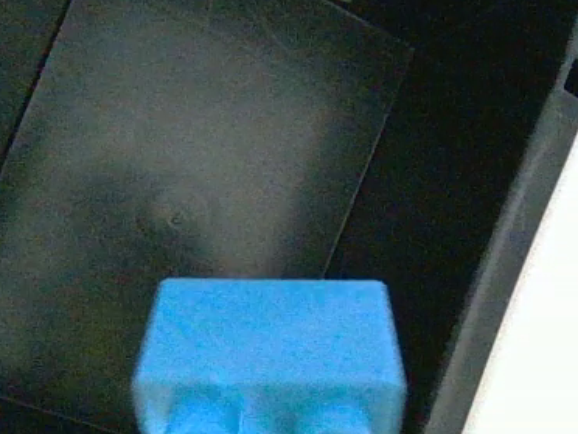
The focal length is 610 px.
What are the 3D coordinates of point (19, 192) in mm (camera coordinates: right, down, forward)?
(-74, -7, 165)

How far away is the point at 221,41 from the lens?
0.584 ft

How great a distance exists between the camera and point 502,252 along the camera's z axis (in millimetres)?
119

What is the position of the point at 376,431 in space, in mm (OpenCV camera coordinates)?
(11, 26, 73)

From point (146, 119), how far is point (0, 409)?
0.293ft

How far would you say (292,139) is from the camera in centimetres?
18.4

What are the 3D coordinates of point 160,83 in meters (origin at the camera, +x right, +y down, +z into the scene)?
(-0.036, -0.038, 0.174)

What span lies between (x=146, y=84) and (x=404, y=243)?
0.276ft

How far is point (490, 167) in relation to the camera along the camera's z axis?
0.426ft

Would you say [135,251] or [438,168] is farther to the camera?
[135,251]

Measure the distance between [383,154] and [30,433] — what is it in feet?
0.413

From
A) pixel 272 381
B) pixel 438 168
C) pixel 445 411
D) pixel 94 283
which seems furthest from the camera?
pixel 94 283

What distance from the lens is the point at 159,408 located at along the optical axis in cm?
7.1

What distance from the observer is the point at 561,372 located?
0.704 feet

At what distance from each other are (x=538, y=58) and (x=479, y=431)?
131 millimetres

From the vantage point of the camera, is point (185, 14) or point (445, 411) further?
point (185, 14)

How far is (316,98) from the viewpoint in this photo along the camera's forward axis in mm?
186

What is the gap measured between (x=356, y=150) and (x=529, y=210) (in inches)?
3.01

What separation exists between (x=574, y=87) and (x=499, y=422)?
12.9cm

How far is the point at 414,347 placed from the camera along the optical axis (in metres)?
0.129

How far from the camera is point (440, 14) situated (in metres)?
0.166

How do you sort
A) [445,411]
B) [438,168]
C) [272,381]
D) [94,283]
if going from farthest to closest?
1. [94,283]
2. [438,168]
3. [445,411]
4. [272,381]
